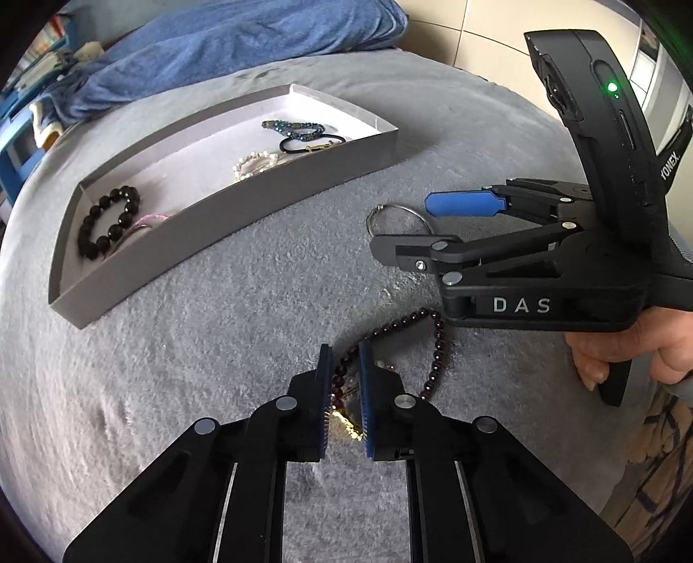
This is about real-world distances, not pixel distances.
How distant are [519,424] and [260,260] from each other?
0.580 ft

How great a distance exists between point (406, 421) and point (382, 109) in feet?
1.22

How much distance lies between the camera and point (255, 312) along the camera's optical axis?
0.453 ft

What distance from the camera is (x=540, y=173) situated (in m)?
0.26

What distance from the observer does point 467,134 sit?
283 mm

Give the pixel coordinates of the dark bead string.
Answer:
(435, 354)

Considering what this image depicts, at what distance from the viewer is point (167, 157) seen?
8.96 inches

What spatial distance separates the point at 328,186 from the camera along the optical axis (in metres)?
0.19

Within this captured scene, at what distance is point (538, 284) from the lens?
0.225 ft

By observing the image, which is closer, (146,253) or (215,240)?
(146,253)

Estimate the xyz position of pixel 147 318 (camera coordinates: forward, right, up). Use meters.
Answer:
(0.130, -0.123, -0.020)

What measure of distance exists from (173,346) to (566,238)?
0.20 meters

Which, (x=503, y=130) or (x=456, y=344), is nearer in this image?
(x=456, y=344)

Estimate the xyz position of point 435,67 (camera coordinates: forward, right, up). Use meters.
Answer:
(0.580, 0.274, 0.674)

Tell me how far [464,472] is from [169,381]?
0.14 metres

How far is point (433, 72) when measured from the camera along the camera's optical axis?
51.8 cm

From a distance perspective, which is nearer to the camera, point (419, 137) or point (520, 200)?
point (520, 200)

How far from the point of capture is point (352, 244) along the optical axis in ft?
0.55
